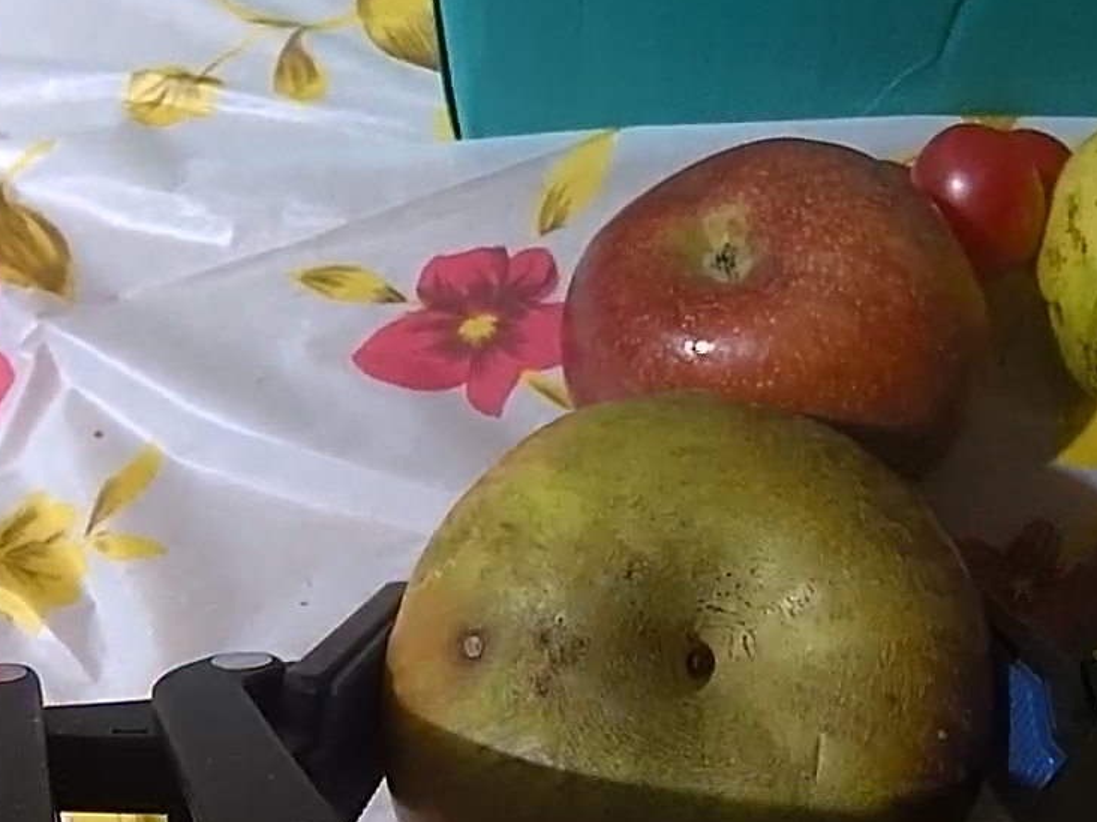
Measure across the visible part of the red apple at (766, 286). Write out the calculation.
Physical size ≈ 6.2 cm
Opposite edges: (588, 249), (985, 333)
Size in the image = √((985 − 588)² + (333 − 249)²) = 406 px
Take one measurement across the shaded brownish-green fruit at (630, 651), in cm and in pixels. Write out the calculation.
Physical size ≈ 6.0 cm
Opposite edges: (388, 651), (986, 651)
Size in the image = 986 − 388 = 598 px
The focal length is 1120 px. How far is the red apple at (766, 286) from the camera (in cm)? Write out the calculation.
Depth = focal length × physical size ÷ size in the image = 1120 × 6.2 ÷ 406 = 17.1 cm
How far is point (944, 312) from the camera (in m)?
0.160
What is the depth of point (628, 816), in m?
0.094
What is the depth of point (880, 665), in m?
0.101
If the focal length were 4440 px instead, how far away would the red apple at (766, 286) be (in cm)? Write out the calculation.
Depth = focal length × physical size ÷ size in the image = 4440 × 6.2 ÷ 406 = 67.8 cm
